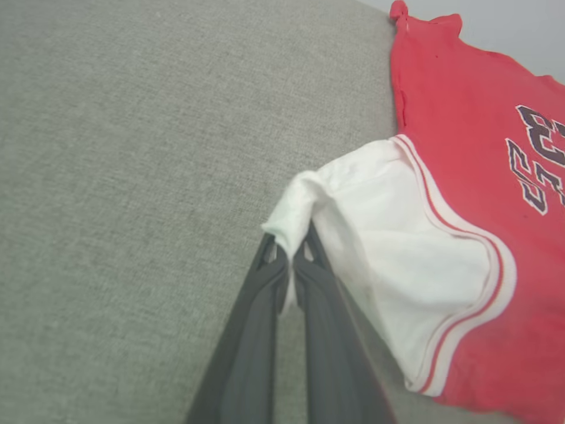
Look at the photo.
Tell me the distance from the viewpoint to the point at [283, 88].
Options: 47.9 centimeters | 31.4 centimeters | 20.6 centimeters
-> 20.6 centimeters
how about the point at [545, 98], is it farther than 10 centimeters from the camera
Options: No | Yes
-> Yes
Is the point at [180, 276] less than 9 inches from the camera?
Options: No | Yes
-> Yes
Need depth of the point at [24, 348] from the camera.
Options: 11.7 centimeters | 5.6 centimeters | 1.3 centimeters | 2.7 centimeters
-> 11.7 centimeters
